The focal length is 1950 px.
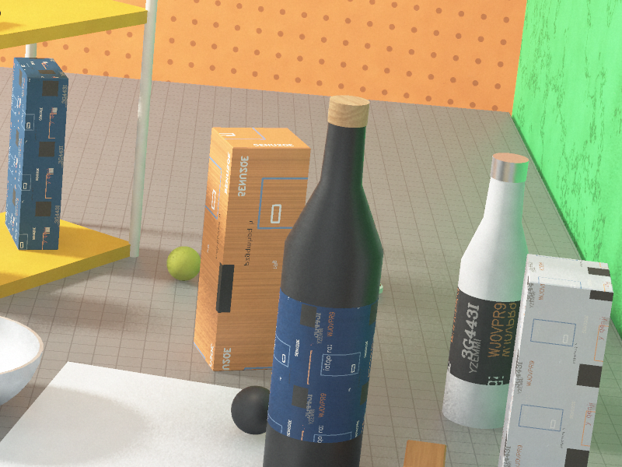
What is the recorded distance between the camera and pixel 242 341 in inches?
67.80

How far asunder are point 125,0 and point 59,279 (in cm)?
205.2

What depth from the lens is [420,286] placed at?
2.001 meters

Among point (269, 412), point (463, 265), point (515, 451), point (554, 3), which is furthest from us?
point (554, 3)

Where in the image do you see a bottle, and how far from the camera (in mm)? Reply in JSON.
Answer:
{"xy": [326, 309], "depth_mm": 1463}

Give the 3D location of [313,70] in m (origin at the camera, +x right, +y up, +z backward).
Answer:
(0.005, 0.322, -3.860)

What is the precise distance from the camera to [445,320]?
75.17 inches

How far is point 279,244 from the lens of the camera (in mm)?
1704

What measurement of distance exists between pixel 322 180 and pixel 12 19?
19.01 inches

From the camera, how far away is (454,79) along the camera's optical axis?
380.9 centimetres

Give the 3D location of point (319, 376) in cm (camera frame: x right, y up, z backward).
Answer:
(0.6, -10.8, -148.0)

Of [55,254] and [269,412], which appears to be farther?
[55,254]

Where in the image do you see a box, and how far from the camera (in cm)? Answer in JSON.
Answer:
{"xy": [246, 242], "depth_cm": 169.3}

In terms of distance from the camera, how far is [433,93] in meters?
3.825

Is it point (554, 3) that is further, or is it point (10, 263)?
point (554, 3)

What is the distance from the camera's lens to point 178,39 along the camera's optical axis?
12.789ft

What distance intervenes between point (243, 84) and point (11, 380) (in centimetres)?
239.1

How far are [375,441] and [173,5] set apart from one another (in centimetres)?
237.6

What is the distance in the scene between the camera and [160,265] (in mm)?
1982
